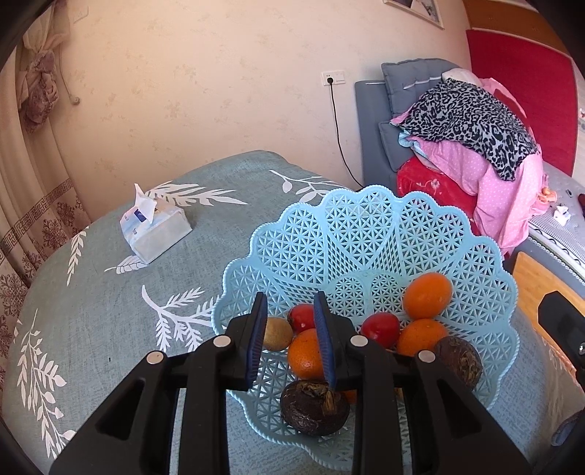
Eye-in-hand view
Pixel (411, 109) and pixel (272, 278): distance?
(A) 1.449 m (B) 3.085 m
Answer: (A)
Which is farther from the spot the photo was taken from, pixel (272, 278) or pixel (415, 80)?
(A) pixel (415, 80) (B) pixel (272, 278)
Answer: (A)
Camera distance of pixel (289, 103)?
(A) 1.706 m (B) 2.751 m (C) 1.058 m
Answer: (C)
Depth to pixel (411, 109), please.
(A) 4.494 m (B) 1.070 m (C) 2.193 m
Answer: (B)
Give me the range from the camera to pixel (253, 376).
(A) 0.040 m (B) 0.070 m
Answer: (B)
Depth-wise, pixel (309, 73) or pixel (125, 284): which comes first?
(A) pixel (309, 73) (B) pixel (125, 284)
Answer: (B)
